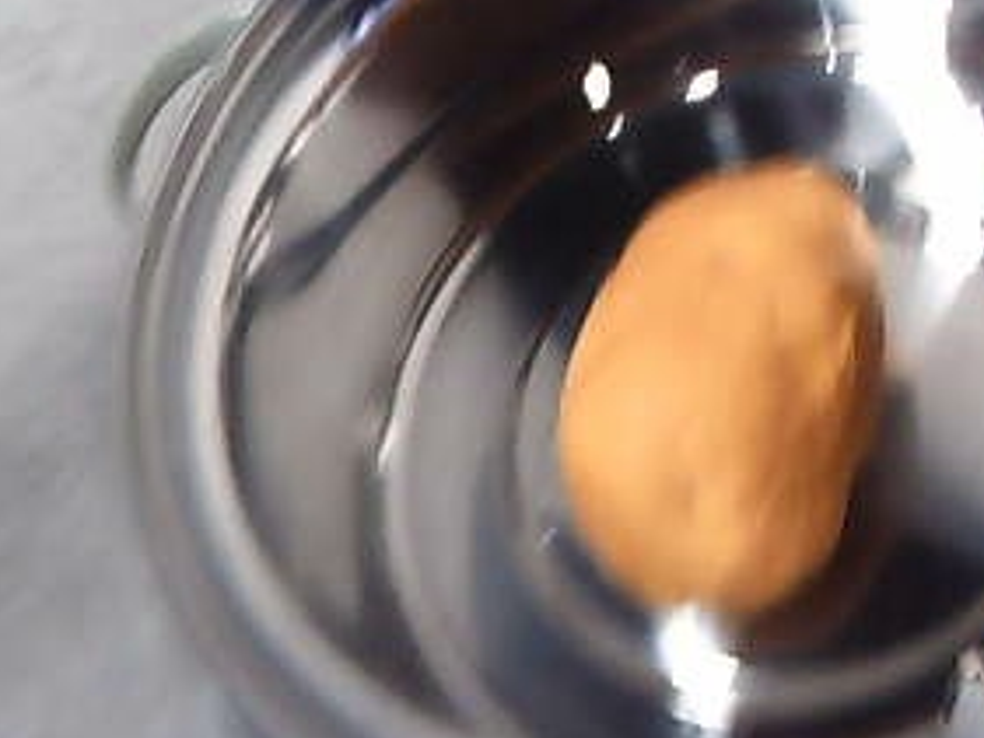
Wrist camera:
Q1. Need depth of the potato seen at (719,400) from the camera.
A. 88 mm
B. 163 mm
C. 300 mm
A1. C

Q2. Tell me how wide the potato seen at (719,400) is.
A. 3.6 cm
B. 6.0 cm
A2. B

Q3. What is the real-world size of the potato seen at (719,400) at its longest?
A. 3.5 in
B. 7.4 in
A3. A

